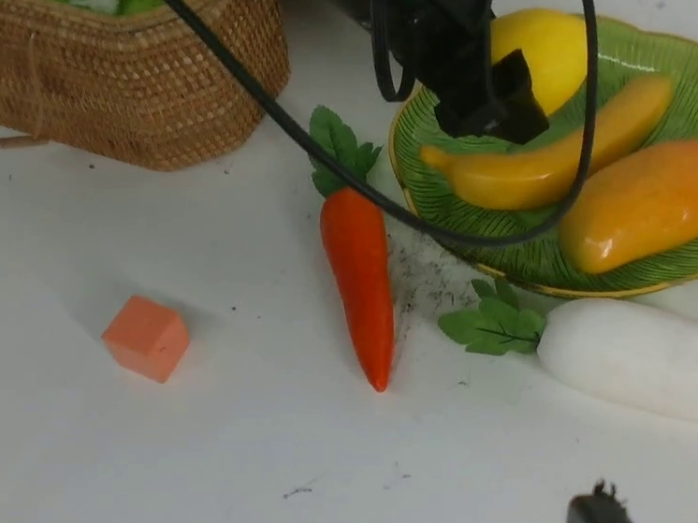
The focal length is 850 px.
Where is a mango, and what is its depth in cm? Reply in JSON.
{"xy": [650, 202], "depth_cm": 50.8}
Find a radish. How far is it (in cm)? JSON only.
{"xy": [647, 358], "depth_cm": 46.7}
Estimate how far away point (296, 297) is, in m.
0.566
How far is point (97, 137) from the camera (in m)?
0.618
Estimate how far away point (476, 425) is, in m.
0.506
